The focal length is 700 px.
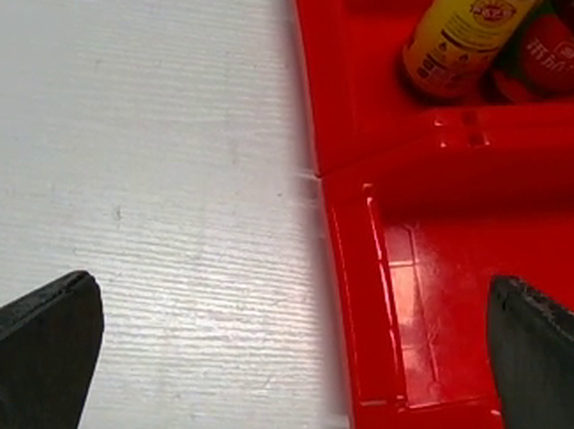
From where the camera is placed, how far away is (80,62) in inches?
13.71

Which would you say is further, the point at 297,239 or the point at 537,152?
the point at 297,239

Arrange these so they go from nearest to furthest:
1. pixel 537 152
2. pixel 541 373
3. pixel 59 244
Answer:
pixel 541 373 < pixel 537 152 < pixel 59 244

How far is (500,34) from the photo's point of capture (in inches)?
11.97

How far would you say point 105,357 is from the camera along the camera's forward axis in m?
0.31

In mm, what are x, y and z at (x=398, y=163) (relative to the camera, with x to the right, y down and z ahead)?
(47, -22, 292)

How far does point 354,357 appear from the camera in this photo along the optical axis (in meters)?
0.29

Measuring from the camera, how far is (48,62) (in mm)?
345

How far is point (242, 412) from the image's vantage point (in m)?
0.31

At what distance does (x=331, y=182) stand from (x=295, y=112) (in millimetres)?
62

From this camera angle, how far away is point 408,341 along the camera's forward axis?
329 millimetres

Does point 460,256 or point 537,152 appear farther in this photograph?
point 460,256

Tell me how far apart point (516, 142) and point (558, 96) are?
0.07m

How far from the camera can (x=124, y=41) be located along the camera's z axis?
0.36 metres

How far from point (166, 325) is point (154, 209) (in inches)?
2.19

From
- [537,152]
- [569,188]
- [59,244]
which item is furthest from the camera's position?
[569,188]

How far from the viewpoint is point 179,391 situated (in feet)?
1.01

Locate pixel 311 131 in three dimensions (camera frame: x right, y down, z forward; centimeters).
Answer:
(1.2, -3.9, 32.9)

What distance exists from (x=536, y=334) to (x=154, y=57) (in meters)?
0.28

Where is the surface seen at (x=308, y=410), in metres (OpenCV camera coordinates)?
(0.010, 0.089, 0.315)

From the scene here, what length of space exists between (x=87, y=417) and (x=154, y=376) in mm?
32

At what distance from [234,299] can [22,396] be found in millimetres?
214

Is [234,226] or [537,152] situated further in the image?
[234,226]
